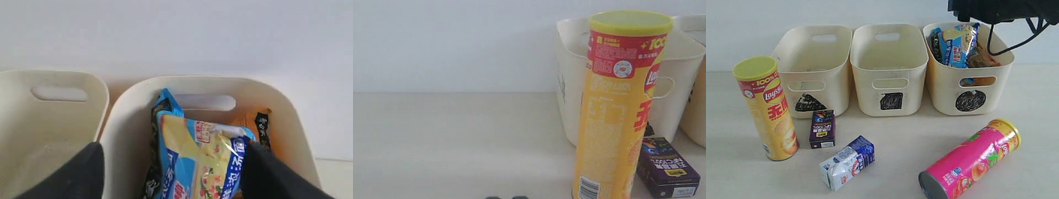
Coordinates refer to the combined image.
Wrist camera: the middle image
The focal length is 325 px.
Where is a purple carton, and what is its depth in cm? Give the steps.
Pixel: (667, 176)
Edge pixels: (646, 188), (680, 155)
Size in the image = √((680 − 646)² + (188 − 155)²) = 47 px
True size ≈ 5.7 cm
Distance = focal length × true size / size in the image = 325 × 5.7 / 47 = 39.4 cm
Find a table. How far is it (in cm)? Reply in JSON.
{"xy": [397, 145], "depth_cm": 51.0}
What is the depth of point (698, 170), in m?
0.43
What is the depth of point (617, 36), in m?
0.27
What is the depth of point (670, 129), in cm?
45.4
